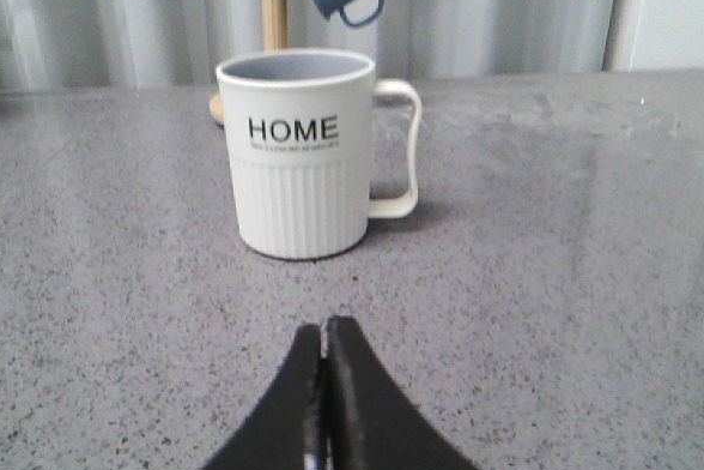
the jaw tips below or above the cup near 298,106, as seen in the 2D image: Below.
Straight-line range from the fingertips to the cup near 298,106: 0.176 metres.
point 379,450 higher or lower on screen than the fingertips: Lower.
